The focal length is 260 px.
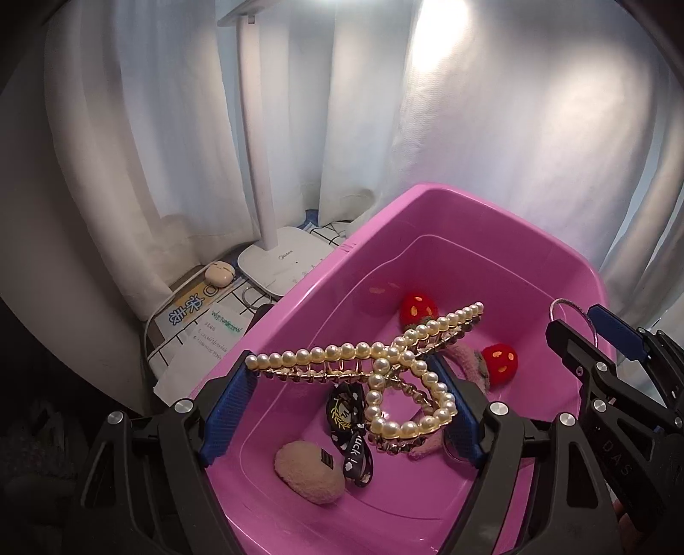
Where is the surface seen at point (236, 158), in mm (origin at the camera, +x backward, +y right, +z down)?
(-313, -148, -176)

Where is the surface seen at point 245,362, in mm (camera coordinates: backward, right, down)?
(-97, -39, 31)

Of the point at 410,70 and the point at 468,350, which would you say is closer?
the point at 410,70

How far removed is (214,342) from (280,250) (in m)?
0.190

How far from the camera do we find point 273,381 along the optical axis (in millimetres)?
164

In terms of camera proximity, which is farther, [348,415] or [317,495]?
[348,415]

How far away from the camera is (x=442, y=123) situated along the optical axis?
0.215 m

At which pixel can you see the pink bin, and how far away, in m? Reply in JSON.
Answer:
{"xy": [428, 209], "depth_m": 0.279}

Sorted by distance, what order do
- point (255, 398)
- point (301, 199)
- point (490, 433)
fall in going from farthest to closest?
1. point (301, 199)
2. point (255, 398)
3. point (490, 433)

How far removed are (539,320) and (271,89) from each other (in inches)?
18.69

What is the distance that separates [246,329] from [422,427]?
33.0cm

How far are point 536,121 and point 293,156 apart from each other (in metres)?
0.380

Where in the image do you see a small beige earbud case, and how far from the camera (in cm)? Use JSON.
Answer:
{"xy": [219, 271], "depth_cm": 40.1}

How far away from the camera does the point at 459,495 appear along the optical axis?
0.208 metres

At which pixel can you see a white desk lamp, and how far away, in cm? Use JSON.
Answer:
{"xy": [282, 260], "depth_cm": 42.6}

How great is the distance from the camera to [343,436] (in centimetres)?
25.0

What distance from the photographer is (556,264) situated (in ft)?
0.741

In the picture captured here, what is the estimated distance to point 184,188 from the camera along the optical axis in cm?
32.0

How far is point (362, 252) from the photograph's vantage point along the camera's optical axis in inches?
7.91

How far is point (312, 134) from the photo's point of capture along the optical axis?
414mm
